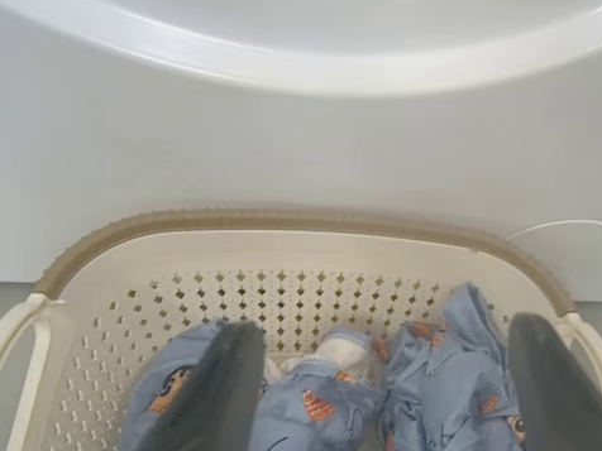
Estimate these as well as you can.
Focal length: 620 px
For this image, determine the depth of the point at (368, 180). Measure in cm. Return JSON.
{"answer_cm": 35.1}
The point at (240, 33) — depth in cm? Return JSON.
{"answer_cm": 29.1}
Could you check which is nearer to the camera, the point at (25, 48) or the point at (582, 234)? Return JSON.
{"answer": "point at (25, 48)"}
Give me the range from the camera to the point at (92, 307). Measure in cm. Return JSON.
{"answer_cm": 35.6}
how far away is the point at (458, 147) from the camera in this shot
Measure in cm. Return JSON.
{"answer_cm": 32.7}
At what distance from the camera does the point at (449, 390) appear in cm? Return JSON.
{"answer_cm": 33.4}
